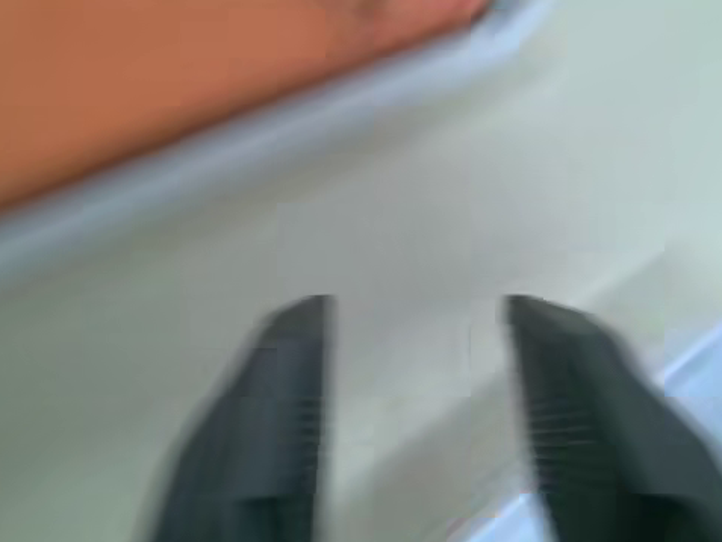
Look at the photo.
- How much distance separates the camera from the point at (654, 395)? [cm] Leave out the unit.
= 7.2
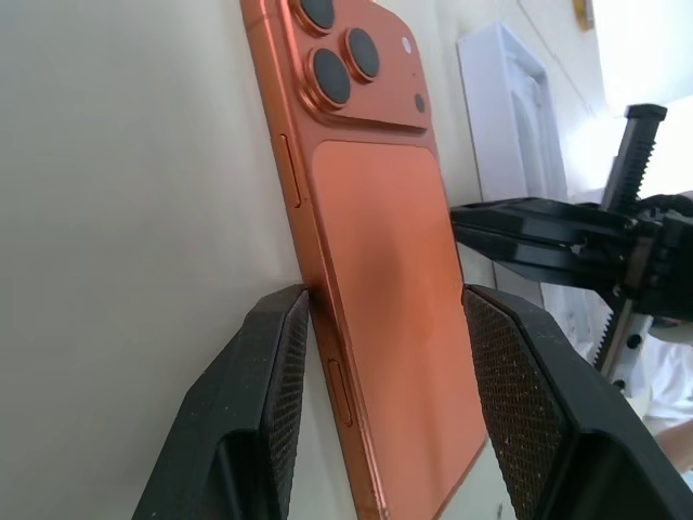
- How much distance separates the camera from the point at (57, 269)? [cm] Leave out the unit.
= 6.5
